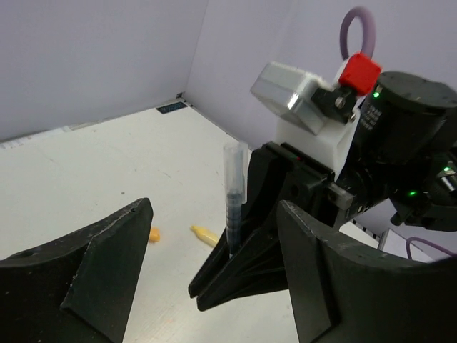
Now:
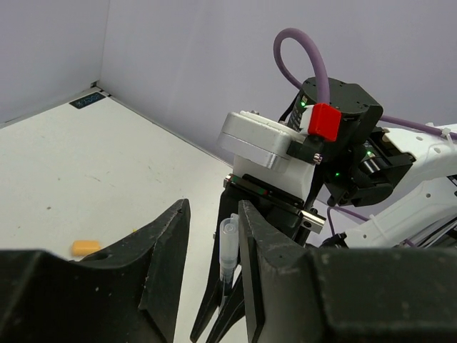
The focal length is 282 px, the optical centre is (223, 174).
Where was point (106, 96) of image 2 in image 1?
[188, 105]
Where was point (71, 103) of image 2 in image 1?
[157, 108]
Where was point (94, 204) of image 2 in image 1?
[161, 196]
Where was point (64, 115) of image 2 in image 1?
[150, 117]
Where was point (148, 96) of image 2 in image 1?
[225, 107]
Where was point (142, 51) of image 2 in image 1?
[225, 65]
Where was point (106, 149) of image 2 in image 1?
[180, 150]
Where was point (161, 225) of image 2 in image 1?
on the gripper
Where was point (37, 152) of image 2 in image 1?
[122, 145]
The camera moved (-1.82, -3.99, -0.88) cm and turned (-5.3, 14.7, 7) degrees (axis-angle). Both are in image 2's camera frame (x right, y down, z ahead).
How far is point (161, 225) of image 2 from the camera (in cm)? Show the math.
Match in image 1: it moves with the camera, so can't triangulate
Depth ≈ 10.5 cm
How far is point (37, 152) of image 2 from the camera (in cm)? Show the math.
Match in image 1: (122, 145)
Lens distortion: small
Without the rotation = (122, 145) rotated by (5.3, -14.7, -7) degrees = (23, 132)
Shift in y = 132 - 152 = -20 px
Pixels from centre = 132 - 174 = -42 px
Depth = (focal length * move down - pixels from centre * move ahead) / shift = (282 * (-3.99) - (-42) * (-0.88)) / (-20) = (-1125.18 - 36.96) / (-20) = -1162.14 / (-20) = 58.1 cm
